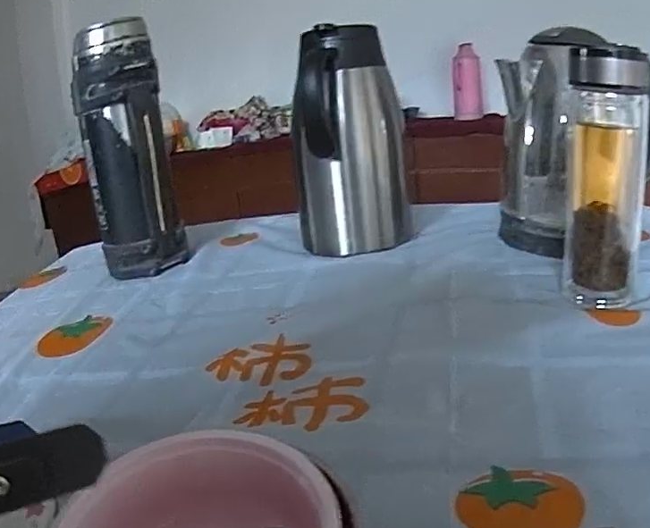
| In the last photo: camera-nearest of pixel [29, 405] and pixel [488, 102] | Pixel [29, 405] |
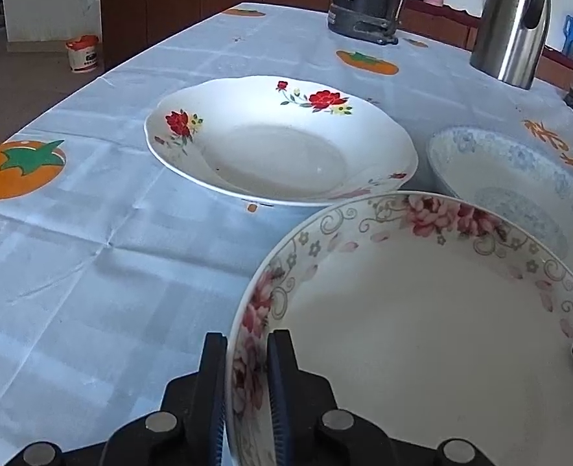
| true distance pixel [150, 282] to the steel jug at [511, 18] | 71cm |
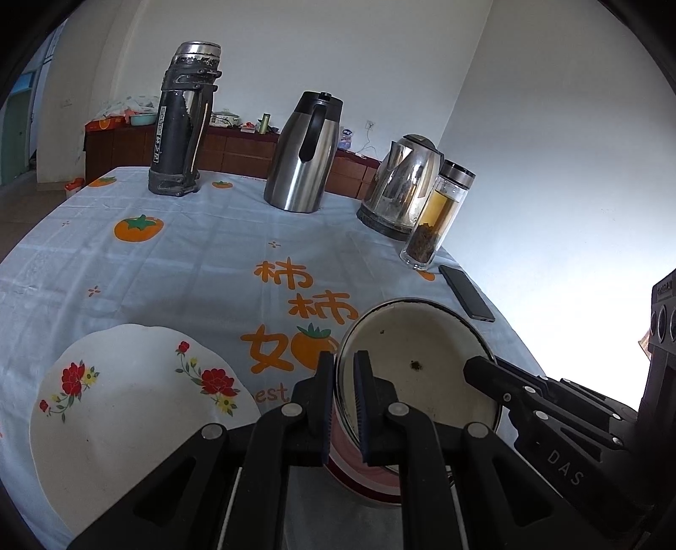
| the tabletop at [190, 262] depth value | 30cm |
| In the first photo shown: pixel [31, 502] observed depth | 13cm |
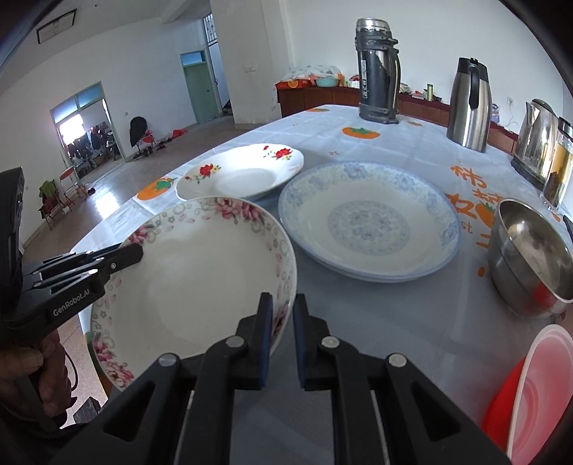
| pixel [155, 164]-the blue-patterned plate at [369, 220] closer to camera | The blue-patterned plate at [369, 220] |
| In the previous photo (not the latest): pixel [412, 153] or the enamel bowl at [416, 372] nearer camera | The enamel bowl at [416, 372] |
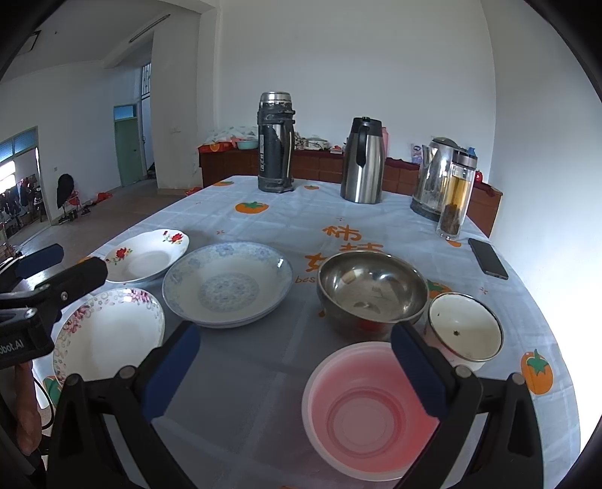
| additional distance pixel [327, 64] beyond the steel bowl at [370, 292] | 169cm |
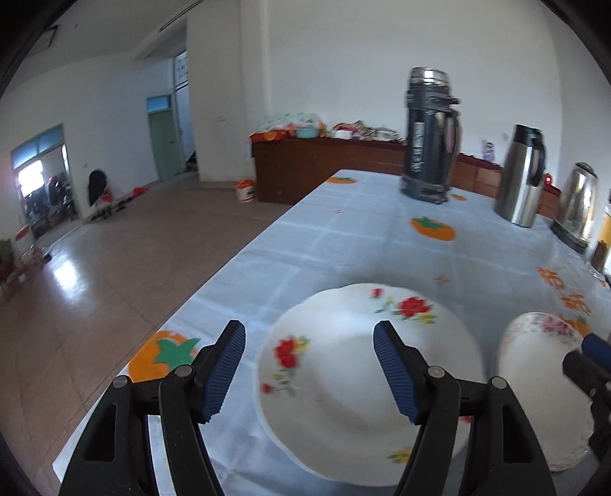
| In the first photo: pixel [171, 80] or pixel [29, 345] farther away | Pixel [171, 80] |
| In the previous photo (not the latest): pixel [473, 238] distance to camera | 47cm |
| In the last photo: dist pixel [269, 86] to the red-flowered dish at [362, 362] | 323cm |
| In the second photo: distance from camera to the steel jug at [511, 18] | 54cm |
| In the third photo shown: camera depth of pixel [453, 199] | 42cm |
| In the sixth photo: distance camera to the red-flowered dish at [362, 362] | 18cm |
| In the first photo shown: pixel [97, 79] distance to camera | 60cm |
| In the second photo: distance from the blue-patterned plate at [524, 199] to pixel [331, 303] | 22cm |
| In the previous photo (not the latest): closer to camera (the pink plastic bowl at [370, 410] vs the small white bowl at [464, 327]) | The pink plastic bowl |
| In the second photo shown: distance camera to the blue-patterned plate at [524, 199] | 28cm |
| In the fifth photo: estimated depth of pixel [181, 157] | 316cm |
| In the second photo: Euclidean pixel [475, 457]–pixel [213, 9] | 259cm |
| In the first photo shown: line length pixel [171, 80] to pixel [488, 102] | 165cm |
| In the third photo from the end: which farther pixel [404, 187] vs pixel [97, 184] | Pixel [97, 184] |
